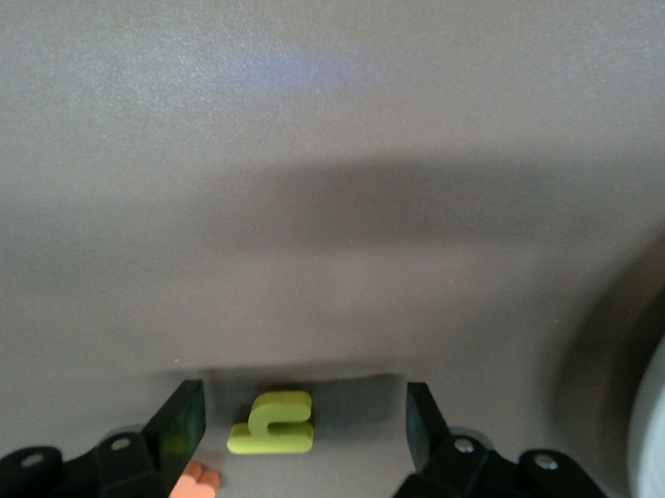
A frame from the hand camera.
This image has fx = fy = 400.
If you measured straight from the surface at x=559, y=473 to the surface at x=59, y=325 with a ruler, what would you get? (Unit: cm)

17.0 cm

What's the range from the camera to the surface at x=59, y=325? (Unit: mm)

151 mm

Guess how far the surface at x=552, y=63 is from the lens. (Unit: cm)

12.8 cm

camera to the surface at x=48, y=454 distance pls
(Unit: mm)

104 mm

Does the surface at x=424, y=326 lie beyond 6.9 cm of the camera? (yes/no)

Yes

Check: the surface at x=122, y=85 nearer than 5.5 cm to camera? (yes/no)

No

